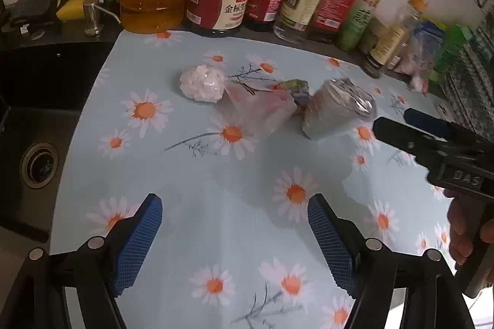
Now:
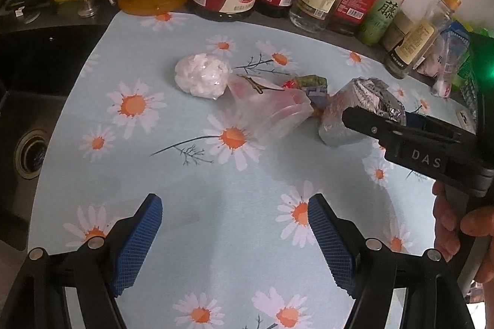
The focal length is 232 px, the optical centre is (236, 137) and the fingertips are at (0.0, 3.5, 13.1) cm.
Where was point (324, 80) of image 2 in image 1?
[305, 83]
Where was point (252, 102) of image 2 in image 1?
[247, 103]
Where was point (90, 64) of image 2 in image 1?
[102, 77]
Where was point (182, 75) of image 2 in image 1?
[186, 83]
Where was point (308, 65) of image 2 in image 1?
[291, 72]
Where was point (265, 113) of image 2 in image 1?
[258, 113]
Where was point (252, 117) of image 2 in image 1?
[247, 116]
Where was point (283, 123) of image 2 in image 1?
[273, 120]
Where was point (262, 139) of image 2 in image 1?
[256, 134]
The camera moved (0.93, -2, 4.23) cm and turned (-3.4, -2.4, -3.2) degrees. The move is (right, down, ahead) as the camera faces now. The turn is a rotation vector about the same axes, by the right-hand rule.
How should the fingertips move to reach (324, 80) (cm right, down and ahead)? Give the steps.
Match in image 1: (305, 83)
Lens distortion: small
With the camera's turn undone = (305, 83) rotated by (3.4, 2.4, 3.2) degrees = (320, 72)
Parallax in y = 72 - 80 = -8 px, too small to triangulate
Estimated depth ~ 25.2 cm
Right of the camera ~ 10.3 cm
Down from the camera ~ -6.7 cm
Offset = (right, down, depth) - fingertips = (10.3, -6.7, 25.2) - (0.0, 3.5, 13.1) = (10.3, -10.2, 12.1) cm
Between the fingers? no
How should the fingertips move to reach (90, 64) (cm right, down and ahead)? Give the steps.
Match in image 1: (102, 77)
Lens distortion: too large to triangulate
Estimated depth ~ 22.6 cm
Right of the camera ~ -17.5 cm
Down from the camera ~ -8.8 cm
Offset = (right, down, depth) - fingertips = (-17.5, -8.8, 22.6) - (0.0, 3.5, 13.1) = (-17.5, -12.3, 9.5) cm
Between the fingers? no
